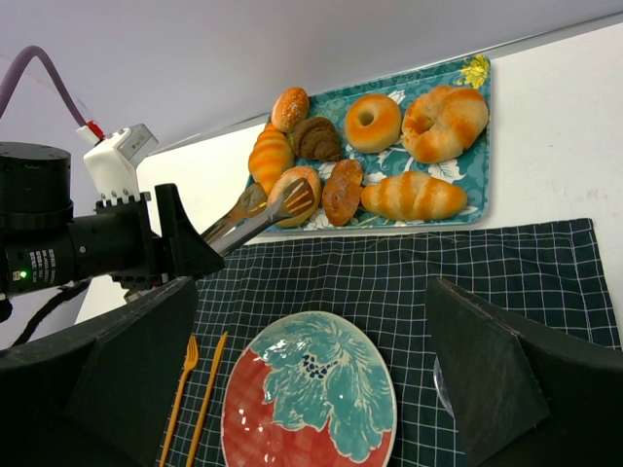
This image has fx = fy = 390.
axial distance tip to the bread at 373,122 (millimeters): 382
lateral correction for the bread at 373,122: right
